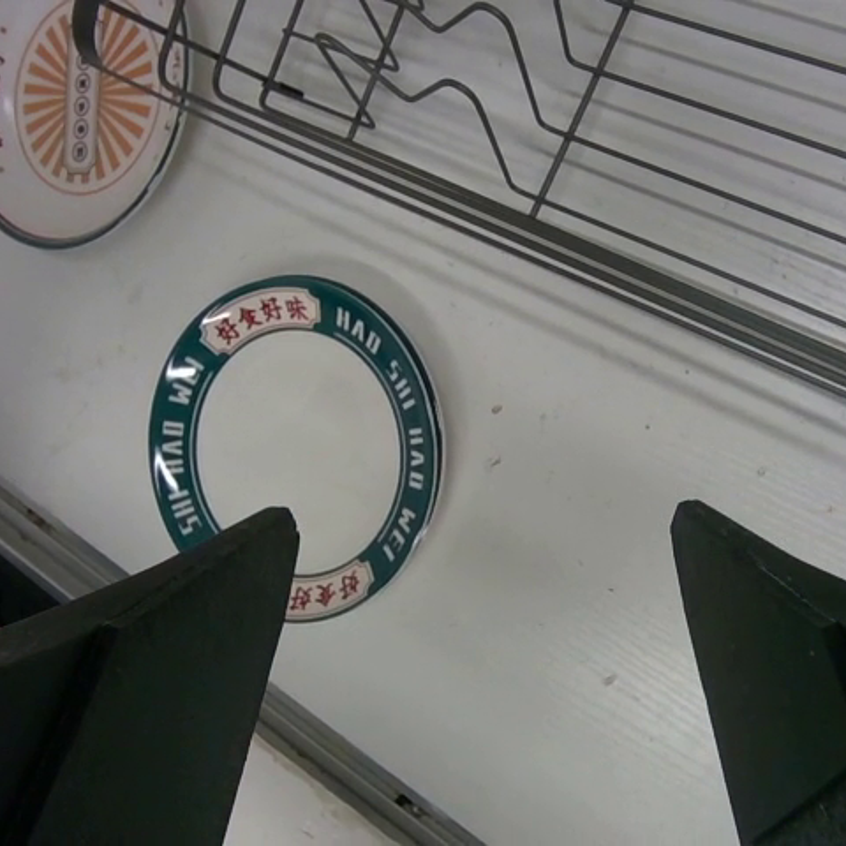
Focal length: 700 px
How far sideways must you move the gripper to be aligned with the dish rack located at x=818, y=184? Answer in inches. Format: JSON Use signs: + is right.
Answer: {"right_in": 5.5}
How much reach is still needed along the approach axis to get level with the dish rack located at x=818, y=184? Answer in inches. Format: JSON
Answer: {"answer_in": 7.5}
